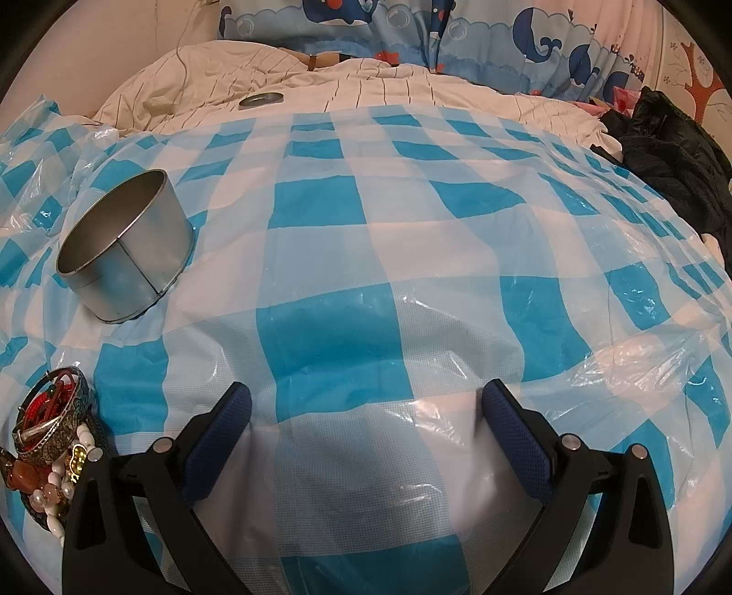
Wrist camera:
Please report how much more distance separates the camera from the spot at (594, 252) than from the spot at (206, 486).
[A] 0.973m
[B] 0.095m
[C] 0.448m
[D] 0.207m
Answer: [B] 0.095m
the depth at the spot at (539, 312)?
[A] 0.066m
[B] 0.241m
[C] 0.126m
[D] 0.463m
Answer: [C] 0.126m
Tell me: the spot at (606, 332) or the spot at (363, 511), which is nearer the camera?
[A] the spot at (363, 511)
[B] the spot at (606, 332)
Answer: [A] the spot at (363, 511)
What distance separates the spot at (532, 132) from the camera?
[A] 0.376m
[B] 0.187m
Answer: [A] 0.376m
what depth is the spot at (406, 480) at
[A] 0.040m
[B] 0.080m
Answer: [B] 0.080m
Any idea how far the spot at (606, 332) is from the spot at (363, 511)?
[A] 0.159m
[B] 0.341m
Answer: [A] 0.159m
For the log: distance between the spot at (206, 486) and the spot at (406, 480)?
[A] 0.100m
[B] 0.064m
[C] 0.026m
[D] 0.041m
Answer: [B] 0.064m
